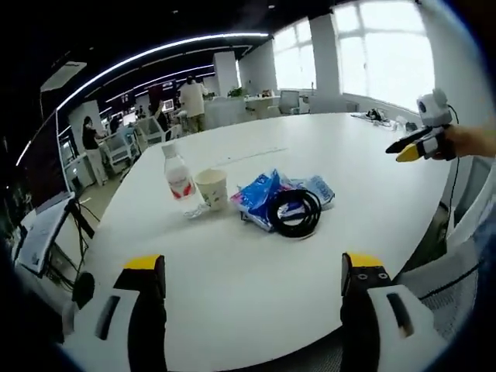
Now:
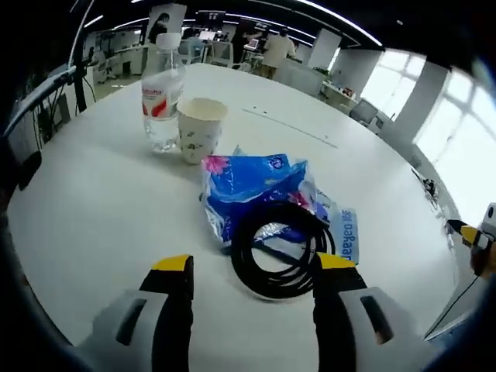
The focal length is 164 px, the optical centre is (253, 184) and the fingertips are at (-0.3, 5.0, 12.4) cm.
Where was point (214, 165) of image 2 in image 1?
[237, 199]
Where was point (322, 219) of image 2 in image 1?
[302, 188]
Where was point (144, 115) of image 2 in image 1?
[177, 199]
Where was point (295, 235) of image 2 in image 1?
[295, 204]
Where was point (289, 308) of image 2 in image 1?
[318, 234]
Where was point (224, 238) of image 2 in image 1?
[266, 224]
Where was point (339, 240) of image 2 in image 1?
[317, 192]
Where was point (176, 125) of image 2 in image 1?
[200, 193]
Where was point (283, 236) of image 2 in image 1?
[290, 209]
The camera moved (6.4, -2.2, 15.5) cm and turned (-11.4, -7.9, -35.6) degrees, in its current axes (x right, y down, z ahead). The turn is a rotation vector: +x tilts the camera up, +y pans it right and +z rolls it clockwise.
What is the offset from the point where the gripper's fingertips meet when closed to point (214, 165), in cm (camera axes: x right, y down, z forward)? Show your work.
In image 1: (237, 199)
Lens distortion: small
Corrected for the turn = (237, 199) rotated by (11.4, 7.9, 35.6) degrees = (262, 163)
Parallax in x = 262 - 214 = 48 px
Pixels from centre = 262 - 253 = 9 px
Depth = (focal length × move right - pixels from centre × move ahead) / parallax = (164 × 6.4 - 9 × 15.5) / 48 = (1049.6 - 139.5) / 48 = 910.1 / 48 = 19.0 cm
Right of the camera = (x - centre x) × depth / focal length = (214 - 253) × 19.0 / 164 = -4.5 cm
Down from the camera = (y - centre y) × depth / focal length = (165 - 184) × 19.0 / 164 = -2.2 cm
Offset = (right, down, depth) - fingertips = (-4.5, -2.2, 19.0) - (-0.3, 5.0, 12.4) = (-4.2, -7.2, 6.6) cm
Between the fingers? no
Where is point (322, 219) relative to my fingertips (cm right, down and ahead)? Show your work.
In image 1: (302, 188)
Lens distortion: small
Corrected for the turn = (302, 188) rotated by (11.4, 7.9, 35.6) degrees = (324, 193)
Parallax in y = 193 - 219 = -26 px
Pixels from centre = 193 - 184 = 9 px
Depth = (focal length × move down - pixels from centre × move ahead) / parallax = (164 × (-2.2) - 9 × 15.5) / (-26) = (-360.8 - 139.5) / (-26) = -500.3 / (-26) = 19.2 cm
Right of the camera ≈ 8.9 cm
Down from the camera ≈ 4.5 cm
Offset = (right, down, depth) - fingertips = (8.9, 4.5, 19.2) - (-0.3, 5.0, 12.4) = (9.2, -0.5, 6.8) cm
Between the fingers? no
